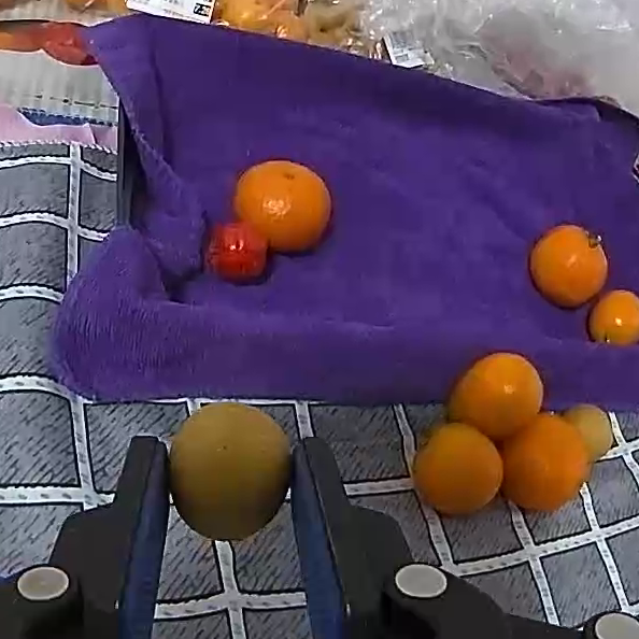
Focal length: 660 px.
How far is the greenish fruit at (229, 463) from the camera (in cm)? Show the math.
Physical size ≈ 2.5 cm
Edge pixels: (229, 403), (229, 541)
Apparent size = 541 - 403 = 138 px
Distance from the camera = focal length · physical size / apparent size = 660 · 2.5 / 138 = 12.0 cm
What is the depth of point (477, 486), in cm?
21.5
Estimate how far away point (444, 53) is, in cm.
40.3
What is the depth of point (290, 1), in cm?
40.5
